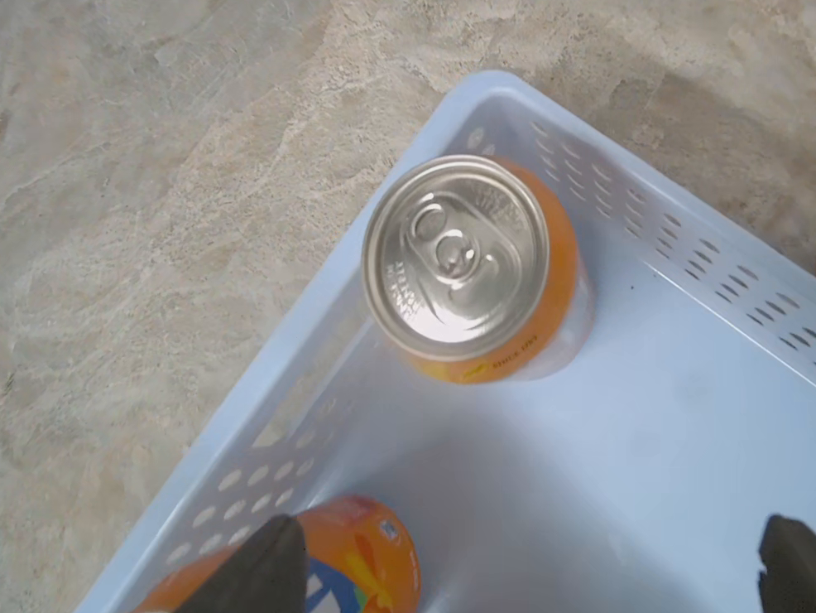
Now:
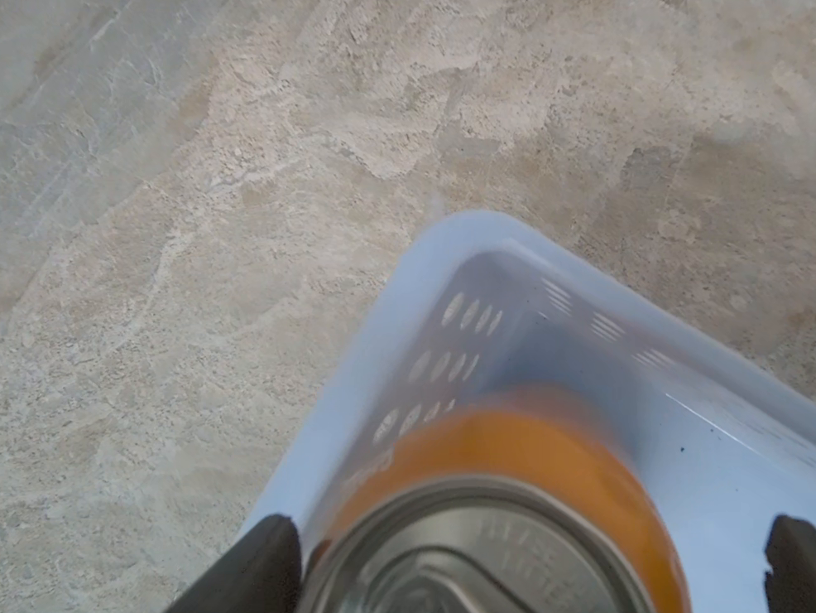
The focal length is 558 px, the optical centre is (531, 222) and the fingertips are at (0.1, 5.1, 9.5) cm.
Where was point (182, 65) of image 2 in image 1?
[308, 7]
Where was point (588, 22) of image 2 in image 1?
out of view
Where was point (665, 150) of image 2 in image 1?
[643, 82]
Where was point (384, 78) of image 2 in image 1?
[448, 22]
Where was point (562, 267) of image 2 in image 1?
[544, 109]
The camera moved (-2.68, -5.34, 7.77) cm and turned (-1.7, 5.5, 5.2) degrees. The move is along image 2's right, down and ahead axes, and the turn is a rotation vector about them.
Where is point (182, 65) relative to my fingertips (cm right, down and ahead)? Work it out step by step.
Match in image 1: (308, 7)
Lens distortion: small, but non-square pixels can throw off triangulation
Estimated depth ≈ 23.9 cm
Right of the camera ≈ -14.9 cm
Down from the camera ≈ -6.3 cm
From the fingertips = (right, down, depth) − fingertips = (-14.9, -6.3, 23.9) − (0.1, 5.1, 9.5) = (-15.0, -11.4, 14.4) cm
Between the fingers? no
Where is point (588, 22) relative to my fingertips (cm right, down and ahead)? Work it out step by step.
Match in image 1: out of view, so can't triangulate
Estimated depth ≈ 21.9 cm
Right of the camera ≈ 2.2 cm
Down from the camera ≈ -7.3 cm
From the fingertips = (right, down, depth) − fingertips = (2.2, -7.3, 21.9) − (0.1, 5.1, 9.5) = (2.1, -12.4, 12.4) cm
Between the fingers? no
